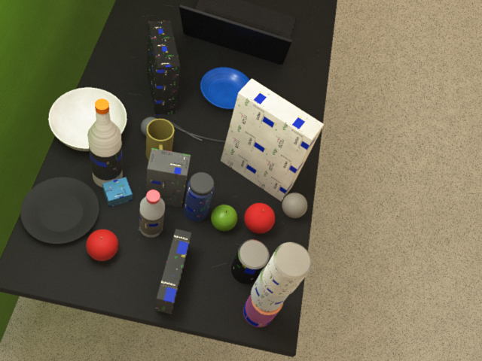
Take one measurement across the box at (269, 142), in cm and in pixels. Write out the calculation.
Actual size ~ 20.8 cm
Endpoints: (232, 118), (303, 163)
Apparent size = sqrt((303 - 232)**2 + (163 - 118)**2) = 84 px
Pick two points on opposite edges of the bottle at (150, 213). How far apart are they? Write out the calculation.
Actual size ~ 5.3 cm
Endpoints: (140, 213), (163, 214)
Apparent size = sqrt((163 - 140)**2 + (214 - 213)**2) = 23 px
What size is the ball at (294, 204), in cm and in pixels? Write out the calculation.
Actual size ~ 6.4 cm
Endpoints: (294, 192), (294, 217)
Apparent size = 217 - 192 = 25 px
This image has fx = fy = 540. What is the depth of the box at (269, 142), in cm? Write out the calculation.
Depth = focal length * actual size / apparent size = 540 * 20.8 / 84 = 133.7 cm
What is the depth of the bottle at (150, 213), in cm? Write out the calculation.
Depth = focal length * actual size / apparent size = 540 * 5.3 / 23 = 124.4 cm
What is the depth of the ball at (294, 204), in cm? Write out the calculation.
Depth = focal length * actual size / apparent size = 540 * 6.4 / 25 = 138.2 cm
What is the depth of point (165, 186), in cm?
130.5
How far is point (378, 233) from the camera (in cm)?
237.1
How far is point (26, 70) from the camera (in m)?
1.527
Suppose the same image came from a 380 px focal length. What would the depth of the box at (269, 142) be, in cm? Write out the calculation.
Depth = focal length * actual size / apparent size = 380 * 20.8 / 84 = 94.1 cm
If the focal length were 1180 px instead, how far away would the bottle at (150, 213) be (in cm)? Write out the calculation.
Depth = focal length * actual size / apparent size = 1180 * 5.3 / 23 = 271.9 cm
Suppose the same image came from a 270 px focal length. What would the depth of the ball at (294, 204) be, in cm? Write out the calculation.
Depth = focal length * actual size / apparent size = 270 * 6.4 / 25 = 69.1 cm
